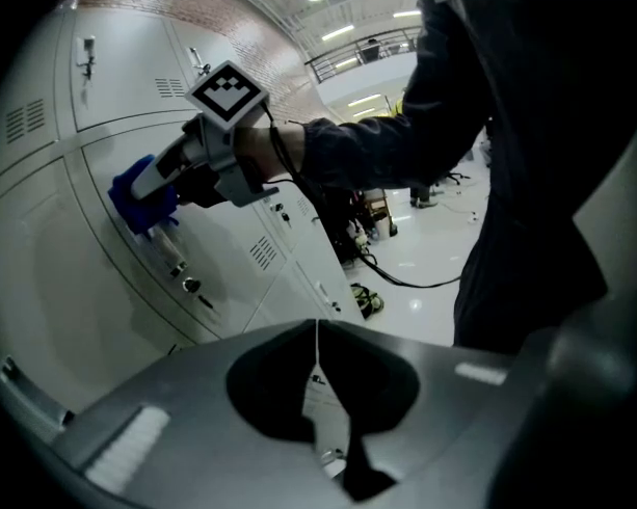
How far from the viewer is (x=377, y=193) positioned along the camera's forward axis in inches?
67.01

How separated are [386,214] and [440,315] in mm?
1173

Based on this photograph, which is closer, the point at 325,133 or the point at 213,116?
the point at 213,116

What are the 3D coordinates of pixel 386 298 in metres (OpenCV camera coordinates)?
(0.522, 0.344, 1.142)

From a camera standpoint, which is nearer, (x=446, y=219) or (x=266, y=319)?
(x=266, y=319)

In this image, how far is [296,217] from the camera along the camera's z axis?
1.654 ft

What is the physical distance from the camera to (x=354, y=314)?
854 mm

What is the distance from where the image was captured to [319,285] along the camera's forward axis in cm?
56.0

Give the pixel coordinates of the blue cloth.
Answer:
[138, 215]

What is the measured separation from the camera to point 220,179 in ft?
0.47

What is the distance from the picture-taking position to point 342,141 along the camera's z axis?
0.560 feet

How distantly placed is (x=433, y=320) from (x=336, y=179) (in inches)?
43.82

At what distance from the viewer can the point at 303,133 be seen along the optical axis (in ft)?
0.54

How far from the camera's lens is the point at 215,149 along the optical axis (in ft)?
0.38

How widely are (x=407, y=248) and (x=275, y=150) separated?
1595 millimetres

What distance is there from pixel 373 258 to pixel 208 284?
57.90 inches

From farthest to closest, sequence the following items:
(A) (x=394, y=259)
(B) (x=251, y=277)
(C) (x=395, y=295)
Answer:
1. (A) (x=394, y=259)
2. (C) (x=395, y=295)
3. (B) (x=251, y=277)

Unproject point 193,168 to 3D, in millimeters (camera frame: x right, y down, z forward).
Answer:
(-142, -98, 136)
